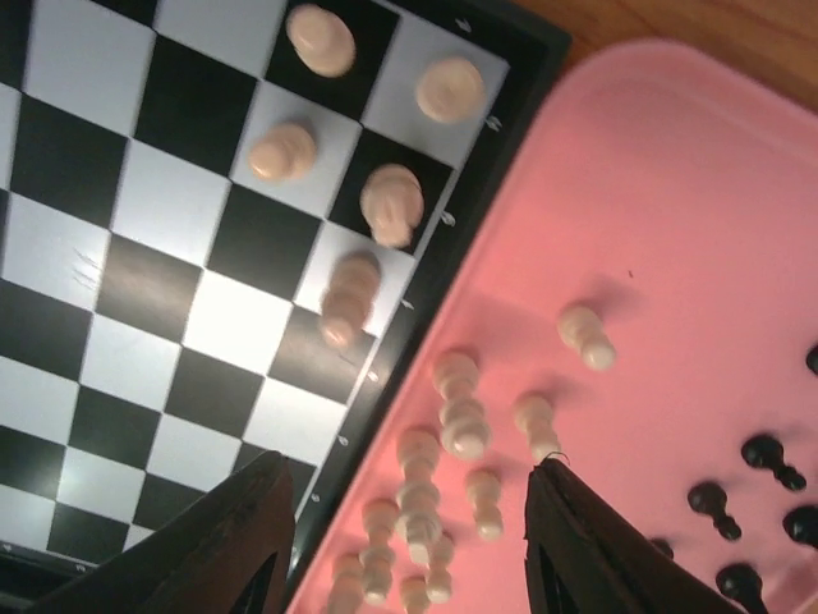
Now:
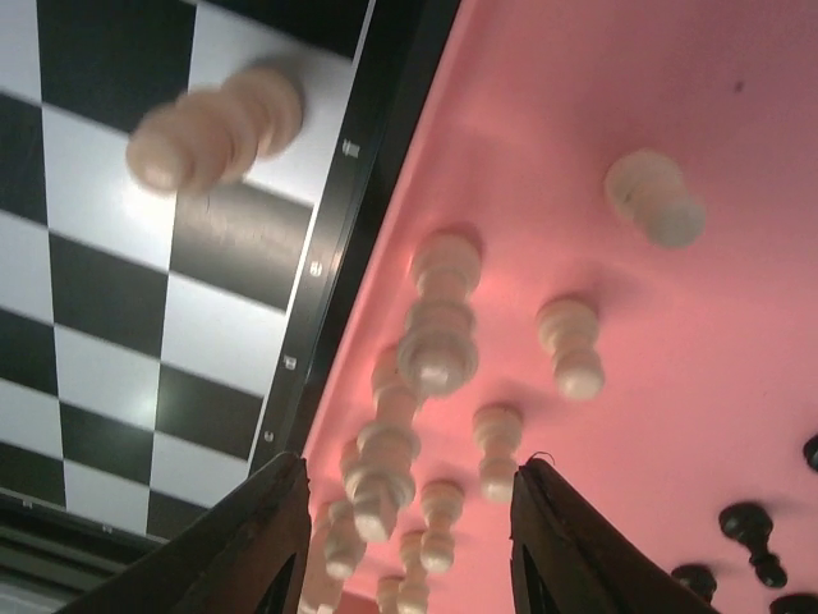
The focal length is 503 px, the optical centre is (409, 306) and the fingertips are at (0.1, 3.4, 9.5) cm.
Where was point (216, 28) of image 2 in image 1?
[334, 234]
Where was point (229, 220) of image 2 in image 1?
[318, 344]
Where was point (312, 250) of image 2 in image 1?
[373, 364]
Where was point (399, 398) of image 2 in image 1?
[421, 465]
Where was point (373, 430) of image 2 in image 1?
[409, 487]
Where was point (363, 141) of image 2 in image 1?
[418, 301]
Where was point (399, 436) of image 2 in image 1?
[426, 492]
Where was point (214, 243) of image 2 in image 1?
[304, 358]
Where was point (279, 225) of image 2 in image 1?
[352, 348]
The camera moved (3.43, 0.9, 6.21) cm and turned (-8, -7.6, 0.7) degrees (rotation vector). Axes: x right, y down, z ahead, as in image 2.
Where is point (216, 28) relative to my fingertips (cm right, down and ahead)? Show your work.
Same point in image 1: (334, 234)
Lens distortion: small
With the camera's turn undone = (334, 234) rotated by (8, 7.6, -0.7) degrees = (399, 162)
Parallax in x = 399 − 216 = 183 px
Pixels from centre = 399 − 409 = -10 px
Depth = (focal length × move right − pixels from centre × move ahead) ÷ parallax = (503 × 3.43 − (-10) × 6.21) ÷ 183 = (1725.29 − (-62.1)) ÷ 183 = 1787.39 ÷ 183 = 9.8 cm
Right of the camera = (x − centre x) × depth ÷ focal length = (216 − 409) × 9.8 ÷ 503 = -3.8 cm
Down from the camera = (y − centre y) × depth ÷ focal length = (28 − 306) × 9.8 ÷ 503 = -5.4 cm
Offset = (right, down, depth) − fingertips = (-3.8, -5.4, 9.8) − (0.1, 3.4, 9.5) = (-3.9, -8.8, 0.3) cm
Would the fingertips close on that exact spot? no
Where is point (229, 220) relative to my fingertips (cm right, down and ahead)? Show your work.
Same point in image 1: (318, 344)
Lens distortion: small
With the camera's turn undone = (318, 344) rotated by (8, 7.6, -0.7) degrees = (386, 274)
Parallax in x = 386 − 229 = 157 px
Pixels from centre = 386 − 409 = -23 px
Depth = (focal length × move right − pixels from centre × move ahead) ÷ parallax = (503 × 3.43 − (-23) × 6.21) ÷ 157 = (1725.29 − (-142.83)) ÷ 157 = 1868.12 ÷ 157 = 11.9 cm
Right of the camera = (x − centre x) × depth ÷ focal length = (229 − 409) × 11.9 ÷ 503 = -4.3 cm
Down from the camera = (y − centre y) × depth ÷ focal length = (220 − 306) × 11.9 ÷ 503 = -2.0 cm
Offset = (right, down, depth) − fingertips = (-4.3, -2.0, 11.9) − (0.1, 3.4, 9.5) = (-4.4, -5.4, 2.4) cm
Would the fingertips close on that exact spot? no
